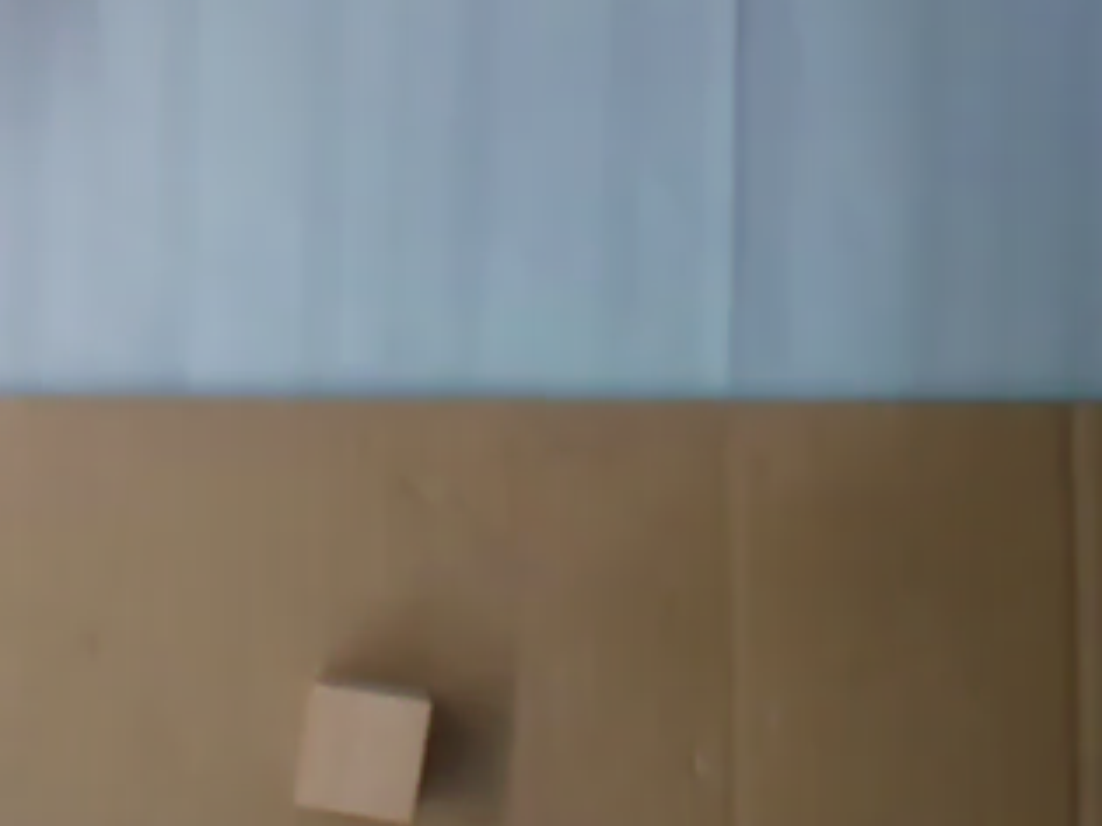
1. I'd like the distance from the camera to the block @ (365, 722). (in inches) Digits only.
14.9
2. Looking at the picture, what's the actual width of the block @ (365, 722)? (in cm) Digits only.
2.9
